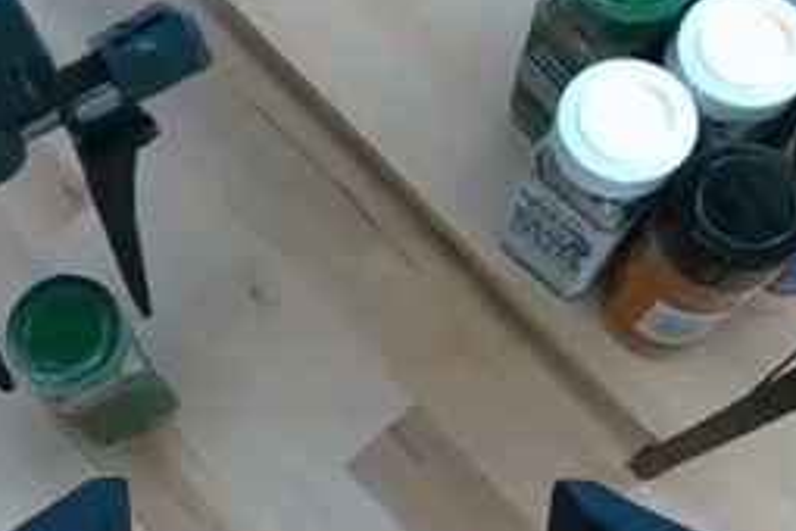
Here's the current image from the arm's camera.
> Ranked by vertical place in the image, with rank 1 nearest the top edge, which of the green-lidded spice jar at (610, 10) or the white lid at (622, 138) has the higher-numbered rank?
the white lid
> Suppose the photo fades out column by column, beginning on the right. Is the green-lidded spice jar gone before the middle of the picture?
yes
